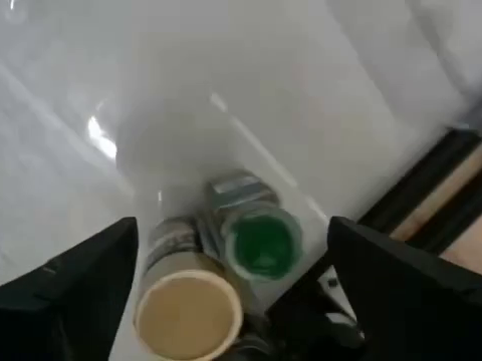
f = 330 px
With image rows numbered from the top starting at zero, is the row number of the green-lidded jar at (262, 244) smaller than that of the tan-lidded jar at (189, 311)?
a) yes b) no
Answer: a) yes
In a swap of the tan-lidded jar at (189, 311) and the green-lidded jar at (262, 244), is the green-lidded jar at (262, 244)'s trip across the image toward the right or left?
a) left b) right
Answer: a) left
